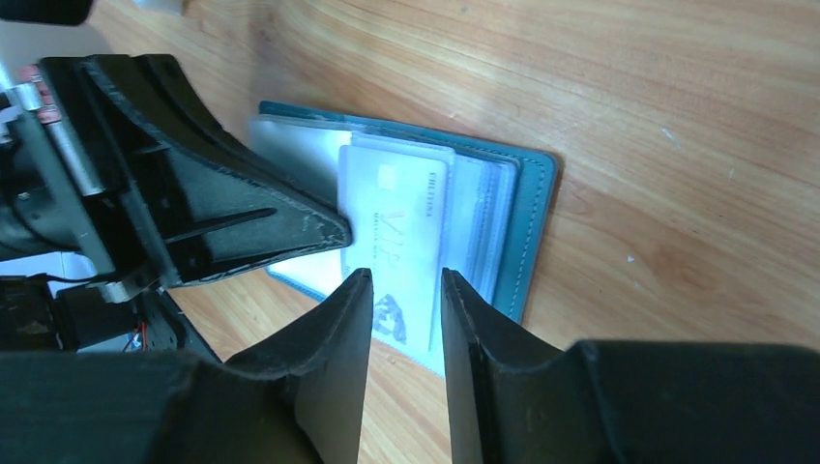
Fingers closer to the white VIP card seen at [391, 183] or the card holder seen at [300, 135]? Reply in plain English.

The white VIP card.

